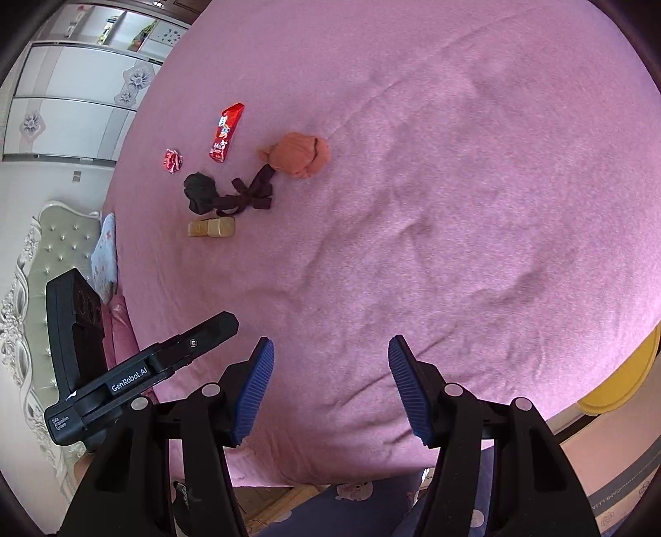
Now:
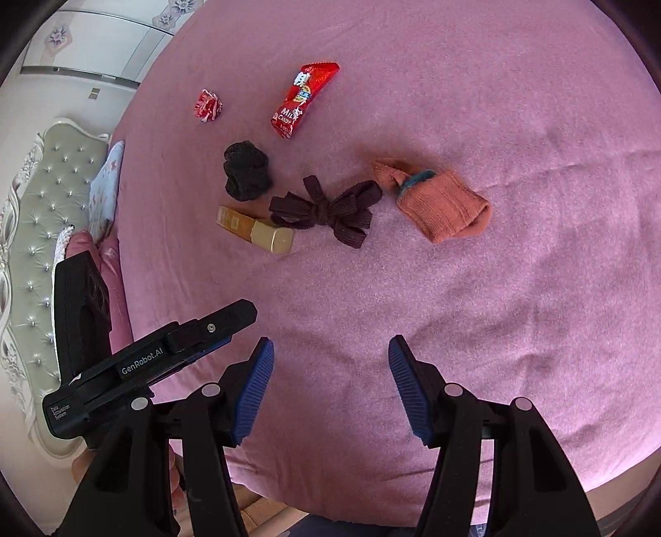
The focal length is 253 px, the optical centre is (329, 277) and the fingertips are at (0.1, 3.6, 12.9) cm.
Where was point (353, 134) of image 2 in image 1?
[257, 144]
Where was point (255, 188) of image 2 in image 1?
[207, 202]
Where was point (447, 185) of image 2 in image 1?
[290, 140]
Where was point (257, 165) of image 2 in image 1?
[204, 184]
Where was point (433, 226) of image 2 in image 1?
[289, 168]
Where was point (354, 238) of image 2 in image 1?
[265, 204]
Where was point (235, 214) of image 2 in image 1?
[197, 222]
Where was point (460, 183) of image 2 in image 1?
[298, 135]
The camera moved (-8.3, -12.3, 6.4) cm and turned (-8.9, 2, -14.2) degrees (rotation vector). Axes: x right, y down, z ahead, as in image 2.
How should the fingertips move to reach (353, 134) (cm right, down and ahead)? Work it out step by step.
In image 1: (257, 144)
Lens distortion: too large to triangulate
Estimated depth ~ 21.8 cm
Right of the camera ~ 2.4 cm
Down from the camera ~ -14.0 cm
Offset = (right, down, depth) - fingertips = (2.4, -14.0, 21.8) - (0.1, 3.6, 12.9) = (2.3, -17.6, 8.9) cm
Between the fingers? no
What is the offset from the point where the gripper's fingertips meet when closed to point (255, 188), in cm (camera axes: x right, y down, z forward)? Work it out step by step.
In image 1: (207, 202)
Lens distortion: too large to triangulate
Estimated depth ~ 27.0 cm
Right of the camera ~ -8.6 cm
Down from the camera ~ -10.2 cm
Offset = (right, down, depth) - fingertips = (-8.6, -10.2, 27.0) - (0.1, 3.6, 12.9) = (-8.7, -13.8, 14.1) cm
Between the fingers? no
